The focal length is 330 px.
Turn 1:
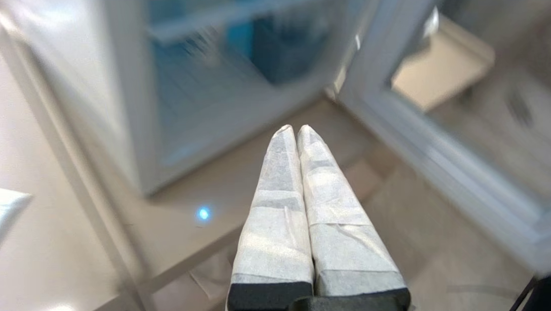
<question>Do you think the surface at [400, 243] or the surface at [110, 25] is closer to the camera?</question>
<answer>the surface at [110, 25]</answer>
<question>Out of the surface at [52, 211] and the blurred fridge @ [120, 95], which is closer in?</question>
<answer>the blurred fridge @ [120, 95]</answer>
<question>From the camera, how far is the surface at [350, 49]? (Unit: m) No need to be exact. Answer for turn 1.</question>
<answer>0.49 m</answer>
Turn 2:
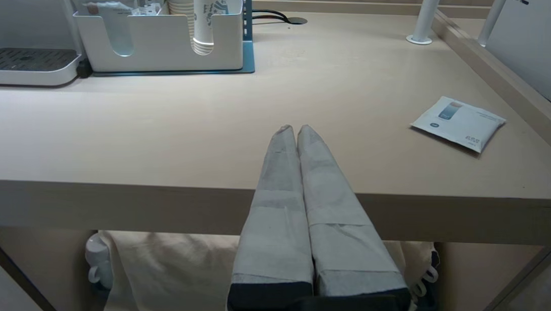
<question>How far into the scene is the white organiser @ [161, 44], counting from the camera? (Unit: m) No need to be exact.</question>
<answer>0.57 m</answer>
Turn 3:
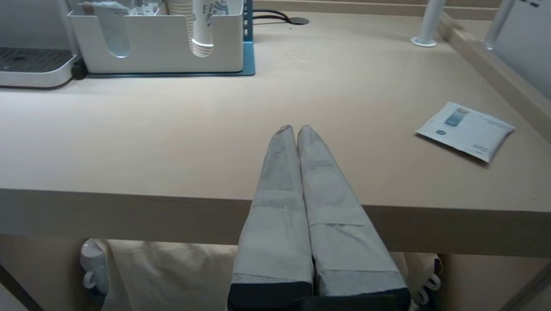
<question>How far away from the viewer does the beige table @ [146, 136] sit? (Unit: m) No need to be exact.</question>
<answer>0.45 m</answer>
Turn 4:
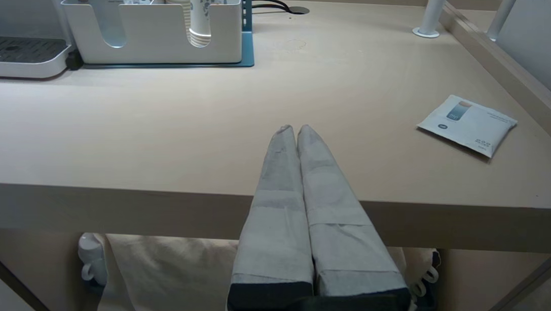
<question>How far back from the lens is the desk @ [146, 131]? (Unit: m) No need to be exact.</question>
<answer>0.44 m</answer>
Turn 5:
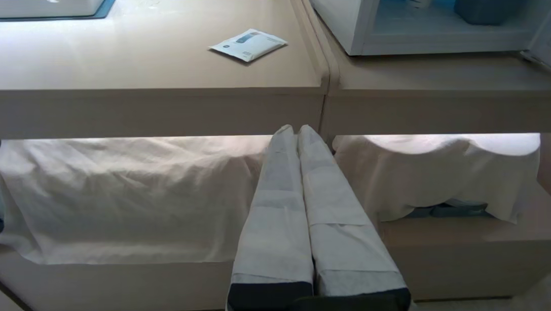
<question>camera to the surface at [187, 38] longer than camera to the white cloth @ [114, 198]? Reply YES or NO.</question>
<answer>NO</answer>
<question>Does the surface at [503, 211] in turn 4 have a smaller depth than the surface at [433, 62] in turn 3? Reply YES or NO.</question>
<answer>YES</answer>
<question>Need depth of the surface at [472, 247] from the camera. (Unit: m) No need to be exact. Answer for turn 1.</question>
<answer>1.60 m</answer>
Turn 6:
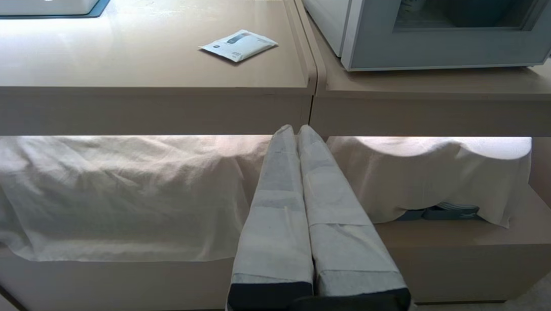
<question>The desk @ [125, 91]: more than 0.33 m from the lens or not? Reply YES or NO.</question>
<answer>YES</answer>
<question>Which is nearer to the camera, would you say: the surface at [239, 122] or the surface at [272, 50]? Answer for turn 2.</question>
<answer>the surface at [239, 122]</answer>
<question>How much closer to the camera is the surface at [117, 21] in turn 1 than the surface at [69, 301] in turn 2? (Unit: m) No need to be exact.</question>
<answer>0.44 m</answer>
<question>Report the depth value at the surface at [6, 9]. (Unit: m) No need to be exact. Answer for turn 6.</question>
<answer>0.69 m</answer>
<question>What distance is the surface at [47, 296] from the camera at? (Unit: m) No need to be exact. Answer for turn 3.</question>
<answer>0.61 m</answer>
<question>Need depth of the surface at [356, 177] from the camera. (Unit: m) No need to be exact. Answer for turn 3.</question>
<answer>0.41 m</answer>
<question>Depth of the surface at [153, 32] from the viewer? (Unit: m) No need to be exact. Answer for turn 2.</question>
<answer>0.56 m</answer>
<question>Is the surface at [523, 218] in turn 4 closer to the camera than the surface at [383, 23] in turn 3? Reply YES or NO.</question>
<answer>YES</answer>
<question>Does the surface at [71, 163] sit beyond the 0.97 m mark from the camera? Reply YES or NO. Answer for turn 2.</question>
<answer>NO</answer>
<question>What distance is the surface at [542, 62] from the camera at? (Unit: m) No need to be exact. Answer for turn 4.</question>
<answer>0.56 m</answer>
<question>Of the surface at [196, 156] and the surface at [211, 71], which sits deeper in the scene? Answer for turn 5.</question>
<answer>the surface at [196, 156]</answer>
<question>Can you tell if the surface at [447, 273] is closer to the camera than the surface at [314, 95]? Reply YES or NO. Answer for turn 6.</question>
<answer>NO</answer>
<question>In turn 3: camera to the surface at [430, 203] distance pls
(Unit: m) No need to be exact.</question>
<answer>0.38 m</answer>
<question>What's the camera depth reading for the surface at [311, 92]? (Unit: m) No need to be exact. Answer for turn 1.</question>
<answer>0.55 m</answer>
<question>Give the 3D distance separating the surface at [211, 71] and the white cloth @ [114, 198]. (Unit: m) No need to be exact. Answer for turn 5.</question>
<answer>0.47 m</answer>
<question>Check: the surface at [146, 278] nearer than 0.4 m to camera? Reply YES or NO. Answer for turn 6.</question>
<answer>NO</answer>
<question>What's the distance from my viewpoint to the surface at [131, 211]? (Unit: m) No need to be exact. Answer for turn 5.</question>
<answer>0.84 m</answer>
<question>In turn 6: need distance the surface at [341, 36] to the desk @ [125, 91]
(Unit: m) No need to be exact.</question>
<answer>0.37 m</answer>
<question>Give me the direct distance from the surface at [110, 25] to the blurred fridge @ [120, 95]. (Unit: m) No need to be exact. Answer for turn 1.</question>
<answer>0.06 m</answer>
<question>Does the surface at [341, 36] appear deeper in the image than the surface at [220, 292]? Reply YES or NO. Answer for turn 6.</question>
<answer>NO</answer>
